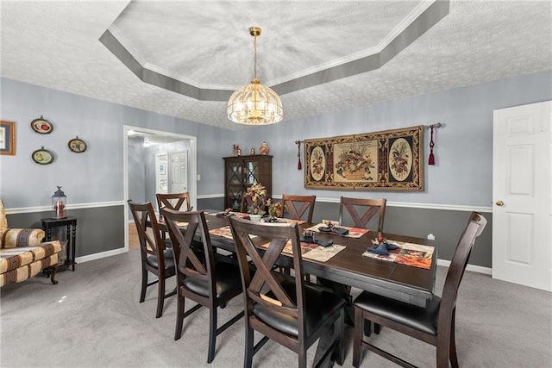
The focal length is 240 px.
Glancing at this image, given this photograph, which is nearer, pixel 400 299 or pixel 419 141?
pixel 400 299

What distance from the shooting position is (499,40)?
2082 mm

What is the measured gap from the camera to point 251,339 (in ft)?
4.79

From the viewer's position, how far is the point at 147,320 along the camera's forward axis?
6.71ft

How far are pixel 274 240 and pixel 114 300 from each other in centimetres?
215

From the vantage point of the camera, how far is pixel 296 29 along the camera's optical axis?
2.24 metres

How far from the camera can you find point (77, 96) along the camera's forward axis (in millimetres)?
3389

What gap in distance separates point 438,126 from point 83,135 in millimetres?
5010

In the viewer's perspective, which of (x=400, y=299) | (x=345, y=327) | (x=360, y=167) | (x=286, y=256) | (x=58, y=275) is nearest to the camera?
(x=400, y=299)

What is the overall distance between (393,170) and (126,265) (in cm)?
409

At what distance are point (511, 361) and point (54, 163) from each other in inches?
200

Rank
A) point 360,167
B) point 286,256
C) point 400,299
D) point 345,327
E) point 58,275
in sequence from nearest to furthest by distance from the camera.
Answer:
point 400,299, point 286,256, point 345,327, point 58,275, point 360,167

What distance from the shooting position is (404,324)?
1307 millimetres

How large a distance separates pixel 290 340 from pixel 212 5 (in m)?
2.43

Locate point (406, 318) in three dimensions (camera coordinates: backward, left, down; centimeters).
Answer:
(-131, -72, 74)

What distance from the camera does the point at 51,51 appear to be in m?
2.31

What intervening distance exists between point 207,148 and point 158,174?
2750mm

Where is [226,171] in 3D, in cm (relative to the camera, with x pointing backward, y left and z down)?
(-533, 111, -29)

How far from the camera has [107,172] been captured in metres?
3.72

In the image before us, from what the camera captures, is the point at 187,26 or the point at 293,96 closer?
the point at 187,26

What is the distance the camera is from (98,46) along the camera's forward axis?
225cm

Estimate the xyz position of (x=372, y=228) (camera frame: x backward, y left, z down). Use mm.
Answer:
(-3912, -1575, 735)

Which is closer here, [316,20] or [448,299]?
[448,299]
